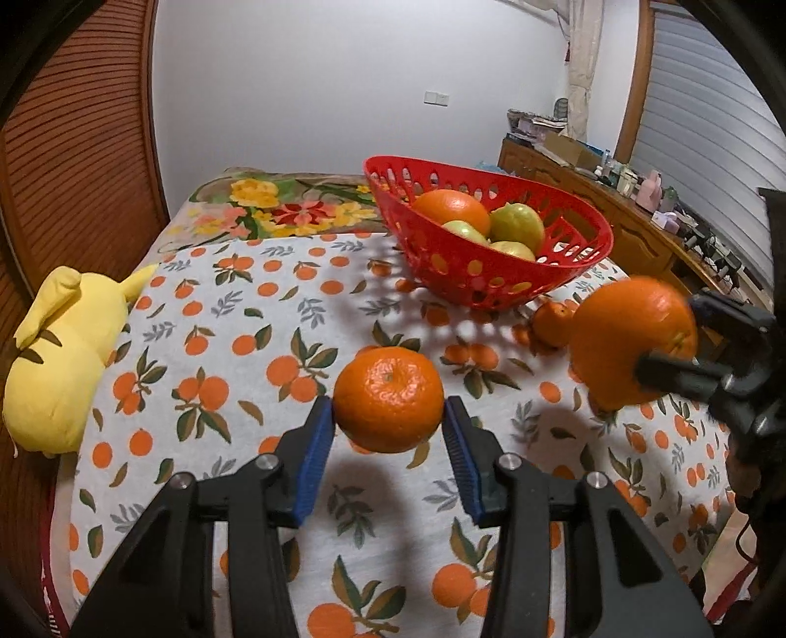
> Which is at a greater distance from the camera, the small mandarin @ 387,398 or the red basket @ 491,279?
I think the red basket.
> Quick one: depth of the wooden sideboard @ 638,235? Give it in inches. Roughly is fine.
It's about 39 inches away.
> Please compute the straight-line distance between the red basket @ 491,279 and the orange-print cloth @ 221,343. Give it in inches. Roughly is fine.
They're about 8 inches apart.
